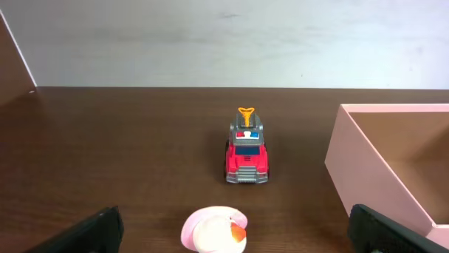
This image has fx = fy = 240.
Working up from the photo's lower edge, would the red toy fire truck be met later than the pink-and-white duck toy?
yes

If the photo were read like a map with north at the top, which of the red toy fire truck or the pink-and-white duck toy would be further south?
the pink-and-white duck toy

